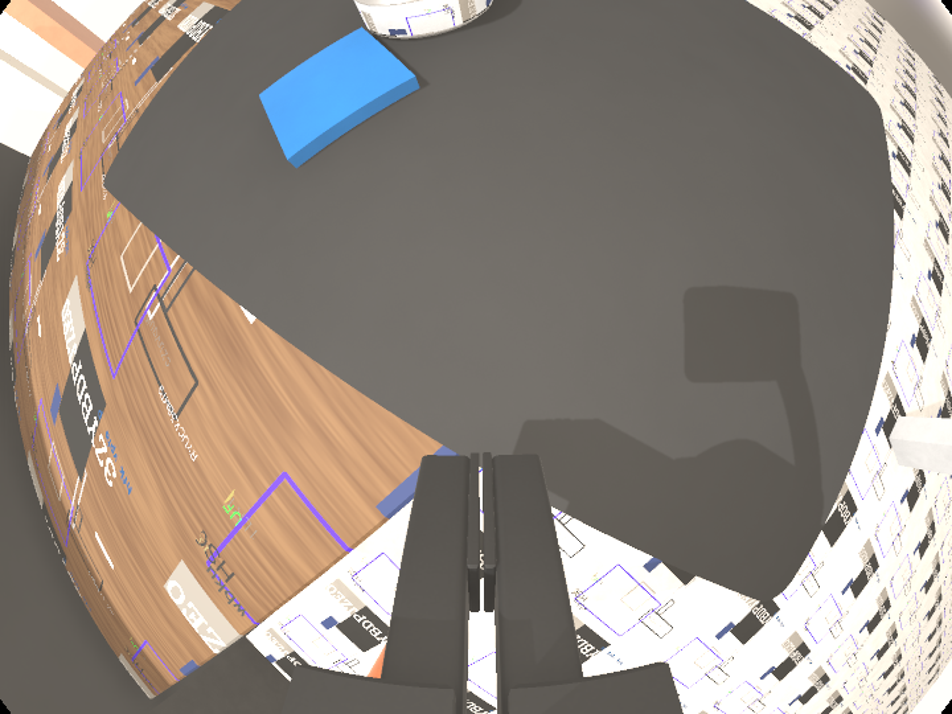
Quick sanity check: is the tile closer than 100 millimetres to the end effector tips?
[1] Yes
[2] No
[2]
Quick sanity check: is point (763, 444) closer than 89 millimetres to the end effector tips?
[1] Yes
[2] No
[2]
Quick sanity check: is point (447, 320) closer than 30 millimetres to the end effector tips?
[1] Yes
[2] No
[2]
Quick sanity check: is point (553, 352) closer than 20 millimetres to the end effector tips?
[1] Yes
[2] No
[2]
